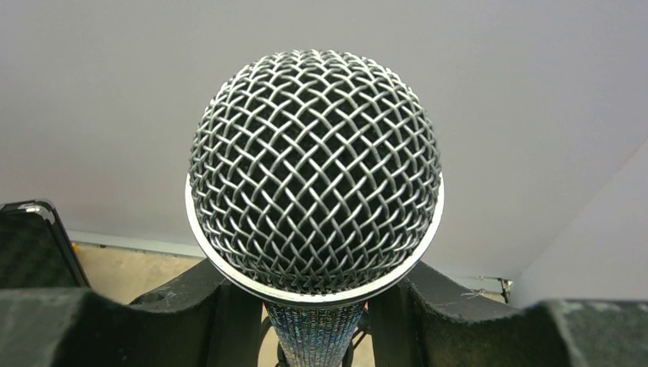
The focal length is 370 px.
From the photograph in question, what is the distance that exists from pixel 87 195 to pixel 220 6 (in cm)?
42.9

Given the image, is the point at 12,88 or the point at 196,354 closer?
the point at 196,354

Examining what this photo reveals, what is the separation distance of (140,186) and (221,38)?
0.990 ft

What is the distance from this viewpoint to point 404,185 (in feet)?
0.25

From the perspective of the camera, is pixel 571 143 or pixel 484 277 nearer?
pixel 571 143

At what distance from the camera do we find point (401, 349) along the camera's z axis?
85mm

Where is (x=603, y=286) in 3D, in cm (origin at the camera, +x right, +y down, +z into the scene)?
(34.0, 12.6, 44.6)

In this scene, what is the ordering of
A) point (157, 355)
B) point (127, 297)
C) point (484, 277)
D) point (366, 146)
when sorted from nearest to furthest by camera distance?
point (157, 355), point (366, 146), point (127, 297), point (484, 277)

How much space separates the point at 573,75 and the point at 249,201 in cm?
41.7

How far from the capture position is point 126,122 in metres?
0.48

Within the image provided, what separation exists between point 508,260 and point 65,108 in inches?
27.51

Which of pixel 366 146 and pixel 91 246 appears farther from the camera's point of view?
pixel 91 246

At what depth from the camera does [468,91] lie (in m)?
0.40

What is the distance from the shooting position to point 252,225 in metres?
0.07

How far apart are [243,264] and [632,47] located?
0.43 meters

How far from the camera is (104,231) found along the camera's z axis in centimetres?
67.9

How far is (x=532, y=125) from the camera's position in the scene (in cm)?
41.8

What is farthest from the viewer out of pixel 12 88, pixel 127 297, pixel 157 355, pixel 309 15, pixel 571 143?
pixel 127 297

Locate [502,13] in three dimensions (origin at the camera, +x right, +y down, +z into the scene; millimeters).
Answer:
(165, -158, 340)

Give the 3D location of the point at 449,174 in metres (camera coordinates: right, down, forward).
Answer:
(0.164, -0.012, 0.484)

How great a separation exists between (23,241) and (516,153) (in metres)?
0.61

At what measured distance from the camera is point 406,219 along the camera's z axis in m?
0.08

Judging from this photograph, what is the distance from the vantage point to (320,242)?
74 millimetres
